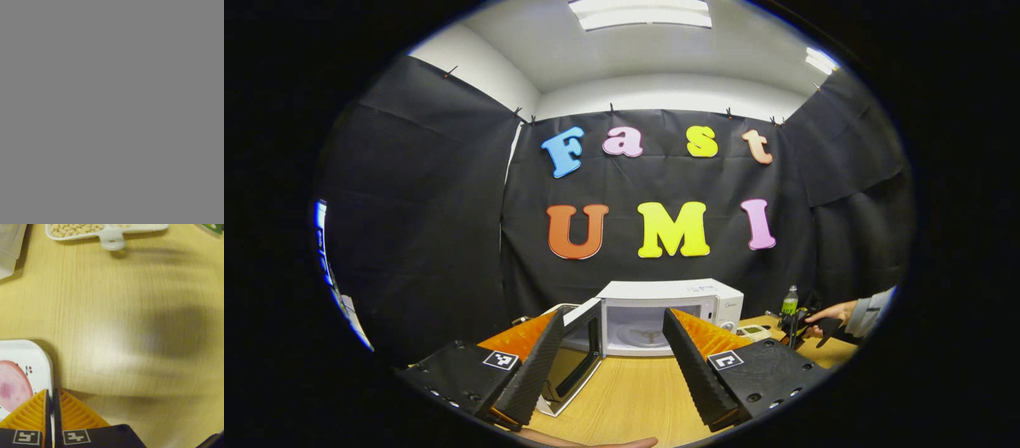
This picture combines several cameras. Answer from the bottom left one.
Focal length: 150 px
Relative to the camera, the point at (133, 304) sits at a depth of 130 millimeters.
The point at (113, 339) sits 131 millimeters from the camera.
In terms of distance to the camera, between the point at (111, 244) and the point at (2, 406) the larger belongs to the point at (2, 406).
The 3D distance between the point at (2, 406) and the point at (36, 338) comes to 126 millimeters.
The distance from the camera to the point at (36, 338) is 140 millimeters.
